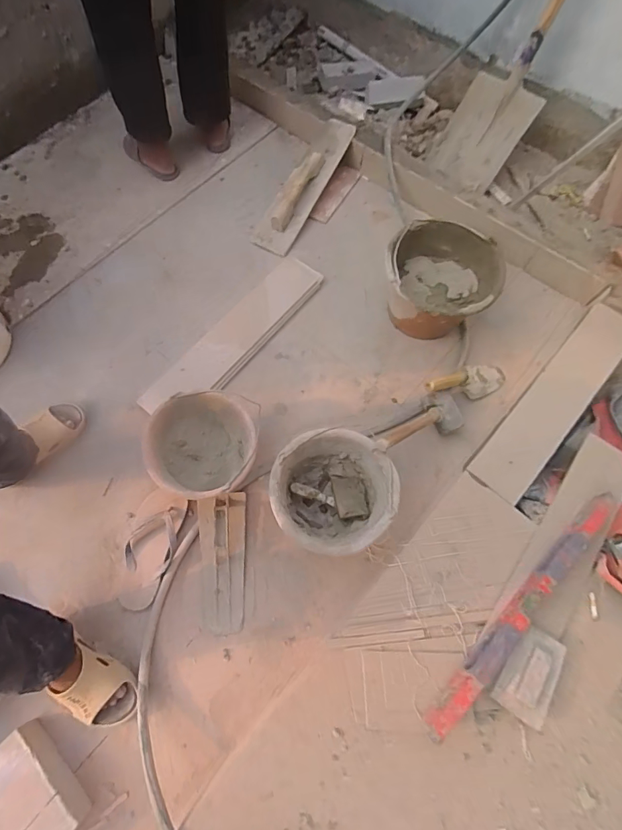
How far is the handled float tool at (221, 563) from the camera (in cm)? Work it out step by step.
Edges: (223, 493), (223, 635)
Actual span parallel to the image plane ≈ 31.6 cm
Span in pixels = 635 - 493 = 142 px
Focal length ≈ 430 px
Distance = focal length * actual span / span in pixels = 430 * 31.6 / 142 = 95.7 cm
